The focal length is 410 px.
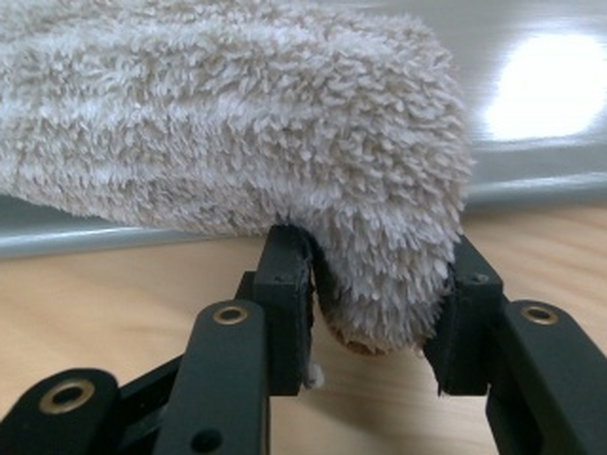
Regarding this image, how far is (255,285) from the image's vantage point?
7.3 centimetres

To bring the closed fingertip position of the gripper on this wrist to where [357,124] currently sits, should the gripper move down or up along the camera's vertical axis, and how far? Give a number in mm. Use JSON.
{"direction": "up", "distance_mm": 25}

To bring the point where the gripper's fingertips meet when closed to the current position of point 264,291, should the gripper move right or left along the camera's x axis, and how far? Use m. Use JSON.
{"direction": "left", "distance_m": 0.022}

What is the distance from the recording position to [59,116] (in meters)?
0.092

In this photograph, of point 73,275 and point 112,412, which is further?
point 73,275

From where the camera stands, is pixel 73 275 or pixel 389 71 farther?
pixel 73 275

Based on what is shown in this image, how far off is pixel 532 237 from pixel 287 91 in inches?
3.92

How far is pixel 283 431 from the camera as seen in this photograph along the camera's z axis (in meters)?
0.108

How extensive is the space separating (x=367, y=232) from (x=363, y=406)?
5.8 centimetres

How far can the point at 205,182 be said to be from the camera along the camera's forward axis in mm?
90

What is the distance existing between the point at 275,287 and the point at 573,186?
4.92 inches

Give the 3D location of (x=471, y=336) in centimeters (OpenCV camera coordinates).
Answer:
(3.1, 2.0, 7.3)

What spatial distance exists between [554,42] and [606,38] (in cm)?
2.4

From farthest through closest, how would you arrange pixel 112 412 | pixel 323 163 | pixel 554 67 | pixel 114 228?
pixel 554 67 > pixel 114 228 > pixel 323 163 > pixel 112 412

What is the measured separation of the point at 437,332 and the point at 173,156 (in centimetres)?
6.5

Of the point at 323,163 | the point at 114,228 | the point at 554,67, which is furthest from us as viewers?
the point at 554,67

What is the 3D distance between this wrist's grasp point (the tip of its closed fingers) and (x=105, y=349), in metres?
0.080

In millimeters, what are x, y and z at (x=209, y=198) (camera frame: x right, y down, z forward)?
(-21, -7, 93)

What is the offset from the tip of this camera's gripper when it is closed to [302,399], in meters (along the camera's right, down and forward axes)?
(-0.016, 0.040, 0.001)

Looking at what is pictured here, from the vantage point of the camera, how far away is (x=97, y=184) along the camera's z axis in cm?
9.7

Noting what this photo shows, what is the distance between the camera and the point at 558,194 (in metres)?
0.140

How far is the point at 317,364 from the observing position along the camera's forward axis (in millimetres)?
114

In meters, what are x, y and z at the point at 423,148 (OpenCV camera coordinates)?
(0.022, -0.014, 0.075)

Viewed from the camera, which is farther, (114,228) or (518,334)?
(114,228)

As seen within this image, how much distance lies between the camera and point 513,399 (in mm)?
65

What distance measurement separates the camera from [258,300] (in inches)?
2.90
